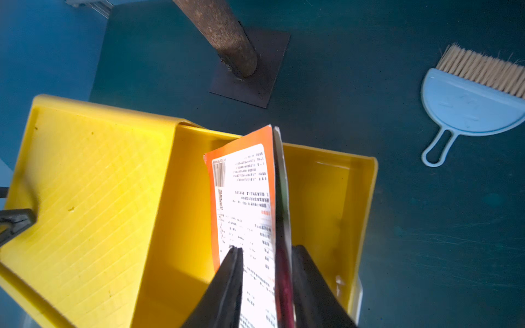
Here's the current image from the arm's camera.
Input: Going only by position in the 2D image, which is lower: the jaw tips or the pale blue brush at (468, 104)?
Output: The jaw tips are lower in the 2D image.
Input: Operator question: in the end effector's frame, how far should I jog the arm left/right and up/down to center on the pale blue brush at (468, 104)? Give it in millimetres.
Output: It's 278 mm to the right and 34 mm up in the gripper's frame.
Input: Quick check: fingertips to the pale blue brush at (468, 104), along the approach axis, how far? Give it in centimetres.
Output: Approx. 19.7 cm.
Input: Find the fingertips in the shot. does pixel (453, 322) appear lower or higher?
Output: In the shot, pixel (453, 322) appears lower than the fingertips.
